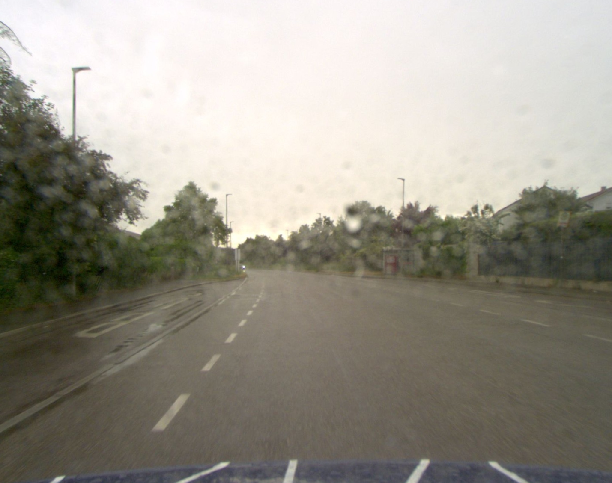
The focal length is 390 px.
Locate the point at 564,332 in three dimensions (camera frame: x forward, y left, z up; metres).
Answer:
(8.45, -5.54, -1.97)

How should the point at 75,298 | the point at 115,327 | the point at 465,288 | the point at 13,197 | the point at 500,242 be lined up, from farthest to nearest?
the point at 500,242 > the point at 465,288 > the point at 75,298 > the point at 13,197 > the point at 115,327

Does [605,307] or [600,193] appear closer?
[605,307]

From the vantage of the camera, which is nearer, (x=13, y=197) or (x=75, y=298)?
(x=13, y=197)

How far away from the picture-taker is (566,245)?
16978 mm

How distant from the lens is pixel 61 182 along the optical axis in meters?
11.9

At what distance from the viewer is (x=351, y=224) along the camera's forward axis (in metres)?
75.2

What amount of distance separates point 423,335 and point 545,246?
13.1 m

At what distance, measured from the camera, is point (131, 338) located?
8353 mm

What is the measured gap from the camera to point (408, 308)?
13.2 m

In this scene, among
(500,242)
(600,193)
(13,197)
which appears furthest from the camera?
(600,193)

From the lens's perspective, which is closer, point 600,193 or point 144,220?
point 144,220

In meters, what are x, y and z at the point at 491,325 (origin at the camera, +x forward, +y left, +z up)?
(9.47, -4.48, -2.05)

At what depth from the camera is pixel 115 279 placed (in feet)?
56.0

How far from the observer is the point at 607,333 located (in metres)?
8.30

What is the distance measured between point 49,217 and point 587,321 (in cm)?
1518

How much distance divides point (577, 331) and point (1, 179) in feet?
51.1

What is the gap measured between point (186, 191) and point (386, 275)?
3059cm

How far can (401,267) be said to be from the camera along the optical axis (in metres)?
32.7

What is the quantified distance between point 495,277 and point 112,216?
19643 mm

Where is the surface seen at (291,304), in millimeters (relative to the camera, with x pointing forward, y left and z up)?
(15149, 592, -2493)

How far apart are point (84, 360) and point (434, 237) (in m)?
30.8

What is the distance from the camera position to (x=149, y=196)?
12745 millimetres
